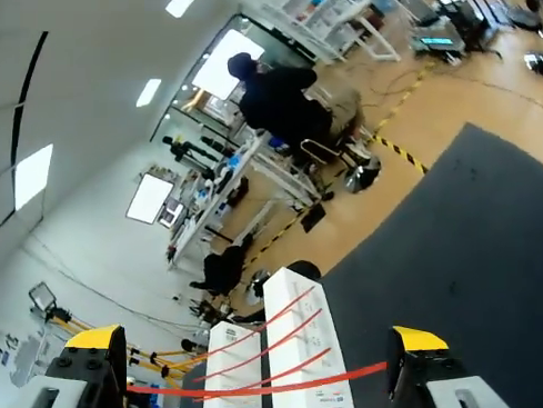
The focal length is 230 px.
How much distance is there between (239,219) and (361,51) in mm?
3436

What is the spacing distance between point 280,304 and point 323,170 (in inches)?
80.41

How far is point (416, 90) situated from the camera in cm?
160.1

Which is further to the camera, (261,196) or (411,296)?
(261,196)

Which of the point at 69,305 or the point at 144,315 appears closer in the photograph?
the point at 69,305

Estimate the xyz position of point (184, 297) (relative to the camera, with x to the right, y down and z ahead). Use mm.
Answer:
(-1176, 1253, 2848)

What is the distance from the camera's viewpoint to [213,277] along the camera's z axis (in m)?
1.835

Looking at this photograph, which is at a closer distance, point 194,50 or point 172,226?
point 172,226

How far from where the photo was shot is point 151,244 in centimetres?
316.4

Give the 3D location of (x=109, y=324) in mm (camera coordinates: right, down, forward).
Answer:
(-1748, 1251, 1830)

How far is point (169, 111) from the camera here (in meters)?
4.928

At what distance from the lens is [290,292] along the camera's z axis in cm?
36.7

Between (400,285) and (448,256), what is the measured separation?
0.300 ft

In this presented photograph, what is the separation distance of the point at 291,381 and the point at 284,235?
1.998 meters

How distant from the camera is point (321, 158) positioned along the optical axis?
1519mm

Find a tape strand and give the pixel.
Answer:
(265, 390)

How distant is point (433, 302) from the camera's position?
0.252m

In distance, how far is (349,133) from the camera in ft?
5.032
